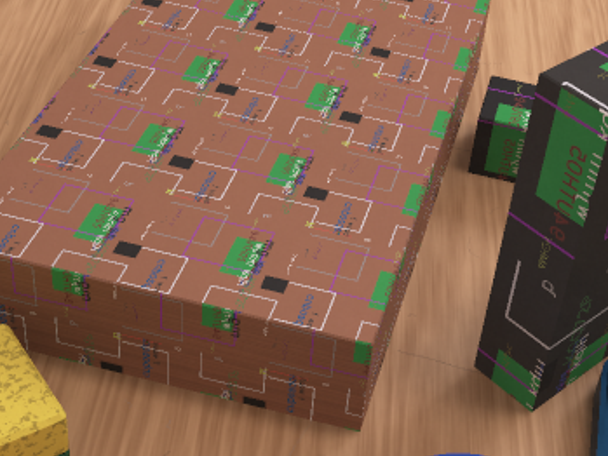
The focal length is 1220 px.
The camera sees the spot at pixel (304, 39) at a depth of 67.0 cm.
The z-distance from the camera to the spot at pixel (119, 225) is 54.3 cm.
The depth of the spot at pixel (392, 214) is 56.0 cm.
